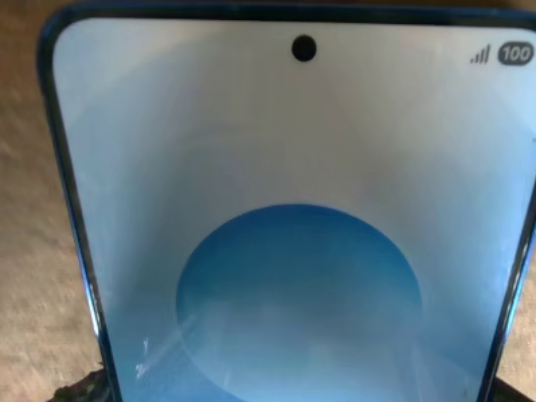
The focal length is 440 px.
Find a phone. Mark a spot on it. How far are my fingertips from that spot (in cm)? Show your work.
Where the fingertips would meet: at (303, 397), depth ≈ 9.5 cm
Phone: at (308, 147), depth ≈ 6.5 cm
Ahead = object depth - fingertip depth = 6.5 - 9.5 = -3.0 cm
Right of the fingertips ≈ 0.1 cm
Down from the fingertips ≈ -4.8 cm
Straight-line distance = √(ahead² + right² + down²) = √((-3.0)² + 0.1² + (-4.8)²) = 5.7 cm
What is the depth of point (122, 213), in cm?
6.9
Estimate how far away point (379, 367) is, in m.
0.08
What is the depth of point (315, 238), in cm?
7.0
